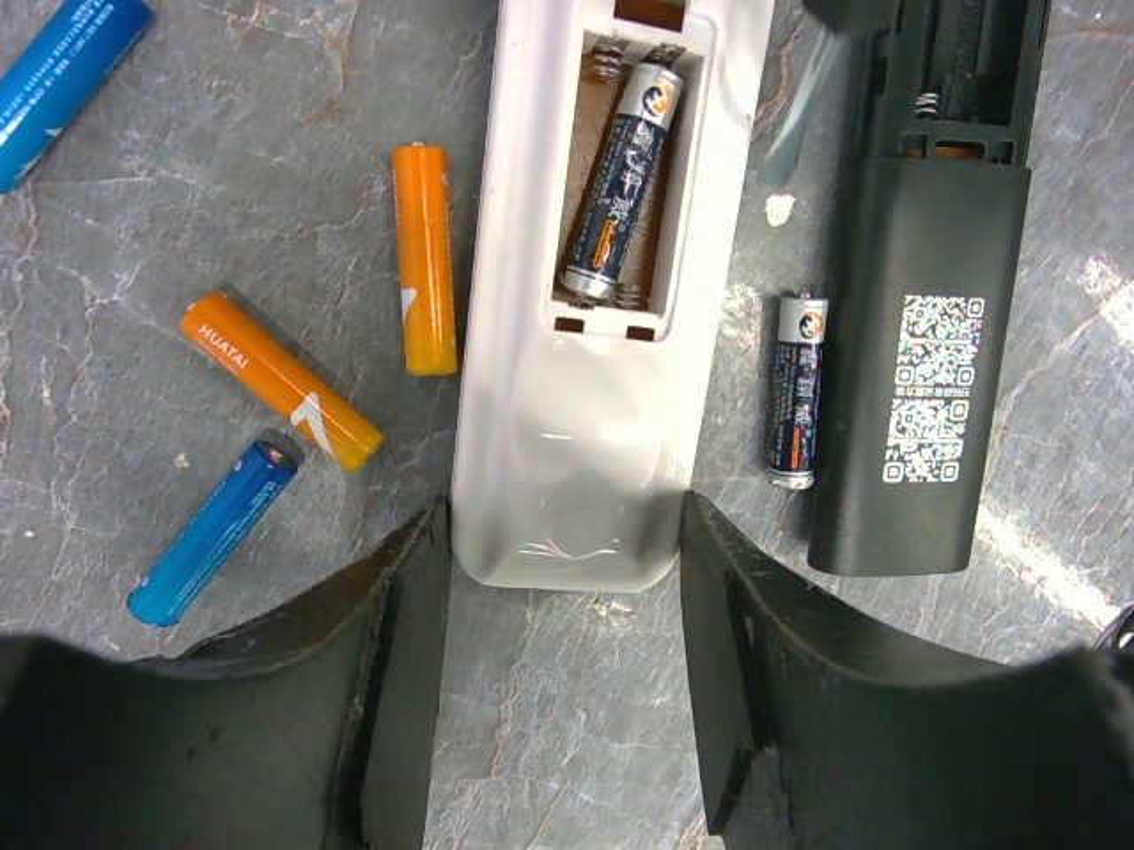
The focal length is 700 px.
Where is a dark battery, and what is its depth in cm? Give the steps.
Location: (801, 328)
Edges: (787, 487), (804, 294)
Apparent size = √((804 - 787)² + (487 - 294)²) = 194 px
Real size ≈ 4.2 cm
Depth = focal length · real size / apparent size = 700 · 4.2 / 194 = 15.2 cm
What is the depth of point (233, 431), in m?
0.142
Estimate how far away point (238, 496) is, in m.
0.137
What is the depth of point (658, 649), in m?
0.168
